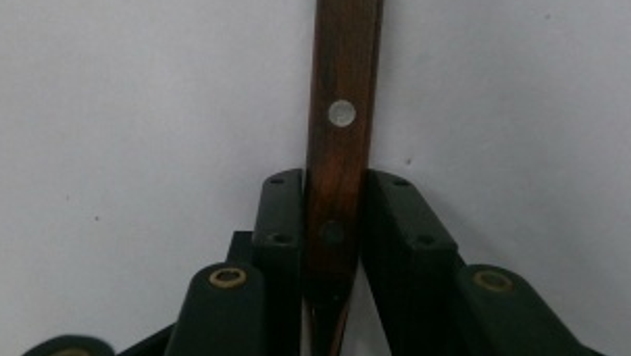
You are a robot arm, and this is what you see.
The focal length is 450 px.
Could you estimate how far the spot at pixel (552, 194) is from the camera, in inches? roughly 4.3 inches
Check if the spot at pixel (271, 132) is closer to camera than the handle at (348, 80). no
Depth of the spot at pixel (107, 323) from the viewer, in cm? roughly 10.7 centimetres
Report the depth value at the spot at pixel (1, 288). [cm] roughly 10.7 centimetres
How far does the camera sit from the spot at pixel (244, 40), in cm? roughly 10.8 centimetres
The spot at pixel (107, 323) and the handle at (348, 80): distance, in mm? roughly 82 millimetres
